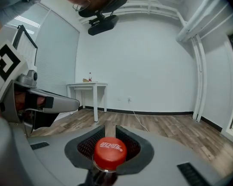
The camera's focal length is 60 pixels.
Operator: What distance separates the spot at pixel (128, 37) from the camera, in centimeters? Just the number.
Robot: 135.5
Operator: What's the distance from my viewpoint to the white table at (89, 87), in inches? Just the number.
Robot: 45.0
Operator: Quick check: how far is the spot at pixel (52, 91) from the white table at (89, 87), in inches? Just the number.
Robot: 30.2
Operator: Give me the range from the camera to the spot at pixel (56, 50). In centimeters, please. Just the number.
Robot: 86.1
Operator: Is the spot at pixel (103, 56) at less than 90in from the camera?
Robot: yes
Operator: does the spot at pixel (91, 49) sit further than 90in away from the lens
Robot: no
